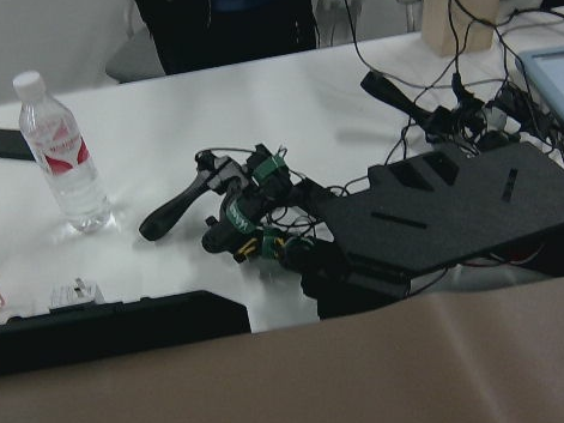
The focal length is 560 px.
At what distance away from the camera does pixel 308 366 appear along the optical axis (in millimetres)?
432

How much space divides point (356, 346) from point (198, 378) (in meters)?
0.126

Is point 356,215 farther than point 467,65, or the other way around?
point 467,65

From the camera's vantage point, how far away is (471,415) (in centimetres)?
40.1

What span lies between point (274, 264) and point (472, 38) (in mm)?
556

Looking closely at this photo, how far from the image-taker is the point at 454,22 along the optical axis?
0.933 meters

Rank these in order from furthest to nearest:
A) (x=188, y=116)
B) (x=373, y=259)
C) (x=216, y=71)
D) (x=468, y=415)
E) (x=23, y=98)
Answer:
(x=216, y=71)
(x=188, y=116)
(x=23, y=98)
(x=373, y=259)
(x=468, y=415)

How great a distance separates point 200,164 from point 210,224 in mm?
73

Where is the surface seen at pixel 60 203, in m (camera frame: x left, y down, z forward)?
(0.285, -0.011, 0.702)

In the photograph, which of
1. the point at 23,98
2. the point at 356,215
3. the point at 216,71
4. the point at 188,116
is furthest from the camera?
the point at 216,71

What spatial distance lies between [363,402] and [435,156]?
259mm

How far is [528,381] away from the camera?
41.6 centimetres

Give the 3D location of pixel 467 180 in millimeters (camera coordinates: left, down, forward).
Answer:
(-169, -28, 520)

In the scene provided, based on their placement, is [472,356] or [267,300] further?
[267,300]

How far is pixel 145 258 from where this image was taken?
26.54 inches

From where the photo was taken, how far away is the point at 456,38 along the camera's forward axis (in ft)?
3.077

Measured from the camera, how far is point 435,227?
48.0 cm

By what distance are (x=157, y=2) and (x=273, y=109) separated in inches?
21.38

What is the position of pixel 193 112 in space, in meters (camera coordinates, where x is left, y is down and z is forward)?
(0.141, -0.158, 0.881)

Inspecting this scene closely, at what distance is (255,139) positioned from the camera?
82.5cm

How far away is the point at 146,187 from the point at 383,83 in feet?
1.186

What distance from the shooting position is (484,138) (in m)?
0.706
